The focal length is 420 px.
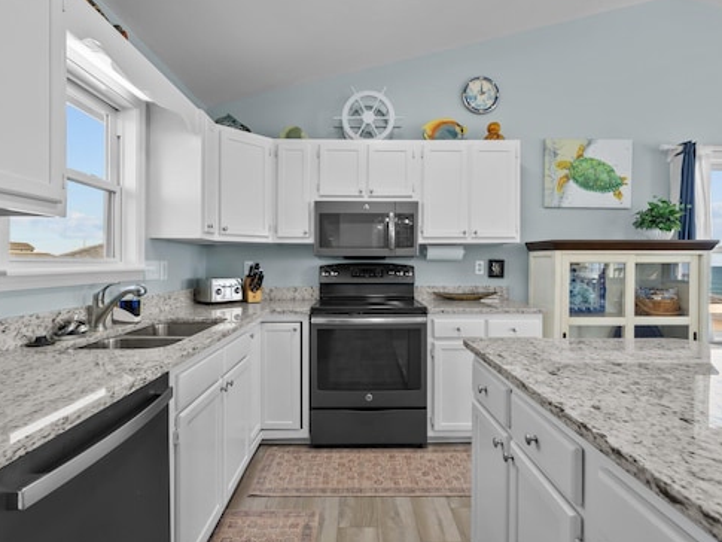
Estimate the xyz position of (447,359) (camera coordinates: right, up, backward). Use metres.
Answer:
(0.57, -0.58, -2.73)

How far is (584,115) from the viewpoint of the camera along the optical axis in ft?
11.2

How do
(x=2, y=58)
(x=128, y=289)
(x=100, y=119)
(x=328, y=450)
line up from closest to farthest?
(x=2, y=58), (x=128, y=289), (x=100, y=119), (x=328, y=450)

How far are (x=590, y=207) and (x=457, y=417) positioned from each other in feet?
6.62

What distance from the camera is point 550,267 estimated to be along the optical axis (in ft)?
9.67

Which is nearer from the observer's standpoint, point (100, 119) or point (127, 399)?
point (127, 399)

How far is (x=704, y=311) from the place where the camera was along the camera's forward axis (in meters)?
2.93

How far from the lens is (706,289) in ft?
9.63

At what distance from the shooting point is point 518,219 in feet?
9.98

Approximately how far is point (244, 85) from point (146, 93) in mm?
1277

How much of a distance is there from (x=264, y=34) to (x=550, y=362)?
2507 mm

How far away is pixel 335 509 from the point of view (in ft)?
6.72

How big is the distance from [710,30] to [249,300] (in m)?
4.31

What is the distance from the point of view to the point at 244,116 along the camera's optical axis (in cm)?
337

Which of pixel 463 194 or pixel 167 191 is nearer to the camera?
pixel 167 191

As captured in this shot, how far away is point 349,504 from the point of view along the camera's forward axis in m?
2.10

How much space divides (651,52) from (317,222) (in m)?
3.08

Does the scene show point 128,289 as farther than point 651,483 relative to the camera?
Yes

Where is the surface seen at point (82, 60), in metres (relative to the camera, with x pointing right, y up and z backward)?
(-1.21, 0.92, -1.81)

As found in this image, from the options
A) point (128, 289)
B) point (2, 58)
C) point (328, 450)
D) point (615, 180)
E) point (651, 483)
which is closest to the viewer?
point (651, 483)

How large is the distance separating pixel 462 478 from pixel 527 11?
10.6 ft

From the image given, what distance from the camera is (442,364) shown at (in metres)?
2.73

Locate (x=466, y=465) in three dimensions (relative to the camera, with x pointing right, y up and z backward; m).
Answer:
(0.63, -1.16, -2.49)
